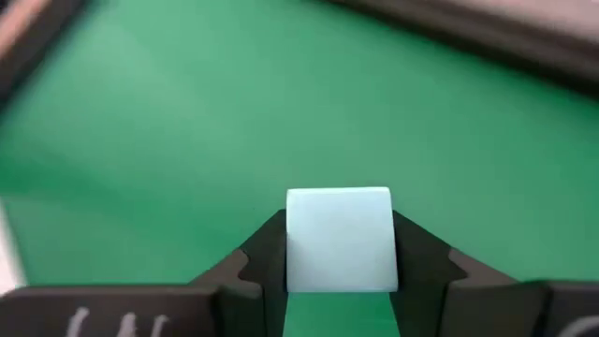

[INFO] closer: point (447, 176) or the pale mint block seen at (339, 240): The pale mint block seen at (339, 240).
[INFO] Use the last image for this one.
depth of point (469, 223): 6 inches.
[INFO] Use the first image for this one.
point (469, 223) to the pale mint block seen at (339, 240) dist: 4 inches.
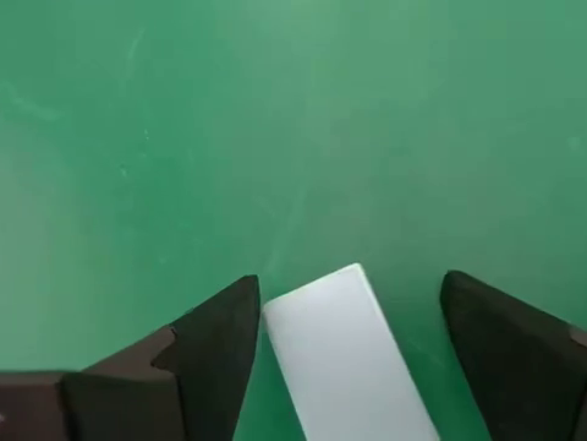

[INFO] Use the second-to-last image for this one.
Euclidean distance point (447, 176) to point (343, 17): 5 inches.
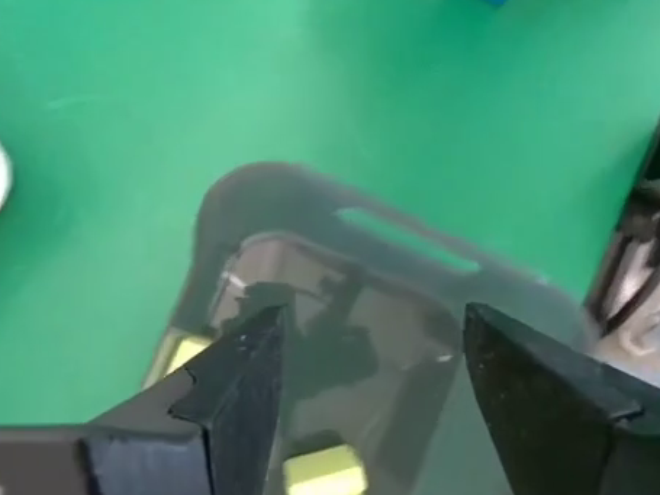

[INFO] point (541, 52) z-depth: 10 inches.
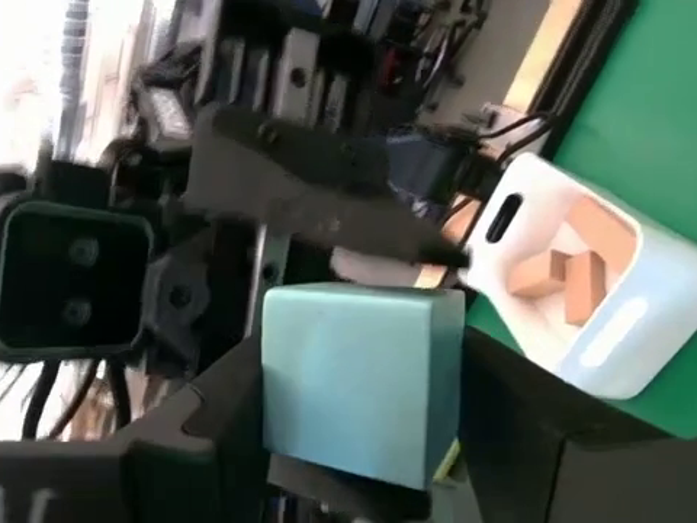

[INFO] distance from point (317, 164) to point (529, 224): 16 inches.
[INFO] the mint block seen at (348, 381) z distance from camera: 3 inches.
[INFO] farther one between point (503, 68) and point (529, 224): Point (503, 68).
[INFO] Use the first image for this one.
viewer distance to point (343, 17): 8 inches.
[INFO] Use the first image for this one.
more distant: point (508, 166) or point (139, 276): Point (139, 276).
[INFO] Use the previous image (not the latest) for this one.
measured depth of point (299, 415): 9 inches.
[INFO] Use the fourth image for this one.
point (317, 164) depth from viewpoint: 5 inches.
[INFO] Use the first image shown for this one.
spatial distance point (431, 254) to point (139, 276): 8 inches.
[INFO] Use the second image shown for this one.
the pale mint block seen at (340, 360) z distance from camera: 4 inches.
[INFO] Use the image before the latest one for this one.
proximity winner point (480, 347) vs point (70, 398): Point (480, 347).
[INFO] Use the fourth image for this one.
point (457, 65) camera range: 128 inches.
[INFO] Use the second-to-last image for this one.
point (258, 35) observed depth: 9 inches.
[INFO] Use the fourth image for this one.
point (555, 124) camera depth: 21 inches.
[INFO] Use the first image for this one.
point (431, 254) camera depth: 3 inches.
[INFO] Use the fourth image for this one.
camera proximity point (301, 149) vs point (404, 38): Point (301, 149).
